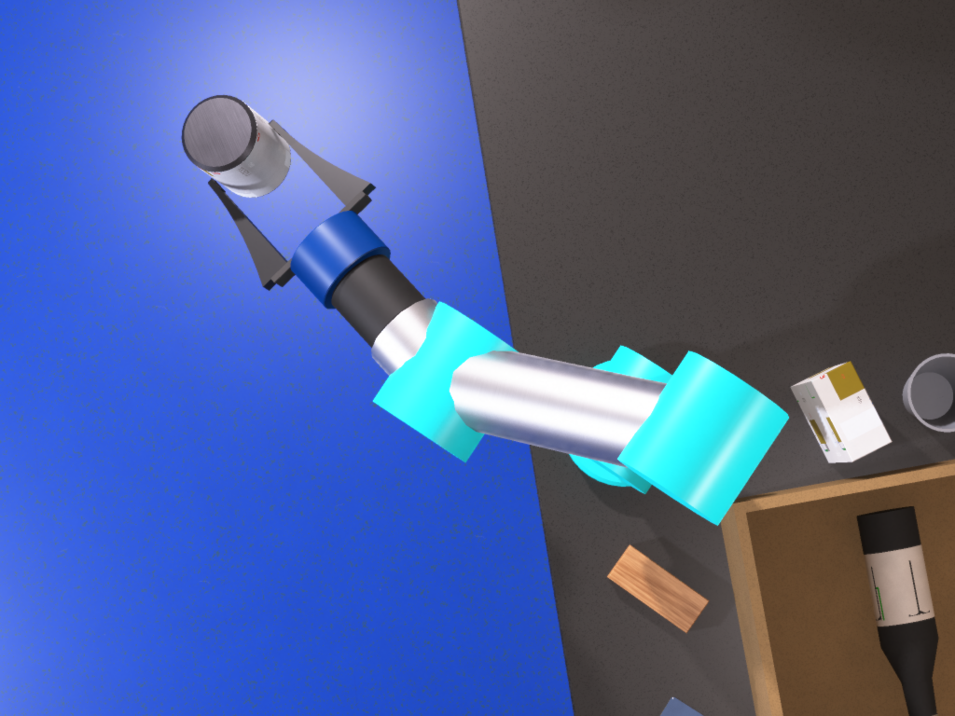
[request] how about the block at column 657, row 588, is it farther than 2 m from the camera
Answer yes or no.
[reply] yes
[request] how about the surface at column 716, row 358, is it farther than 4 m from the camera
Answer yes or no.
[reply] no
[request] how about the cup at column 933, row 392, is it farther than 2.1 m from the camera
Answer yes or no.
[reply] yes
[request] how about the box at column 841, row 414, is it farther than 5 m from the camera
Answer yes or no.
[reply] no
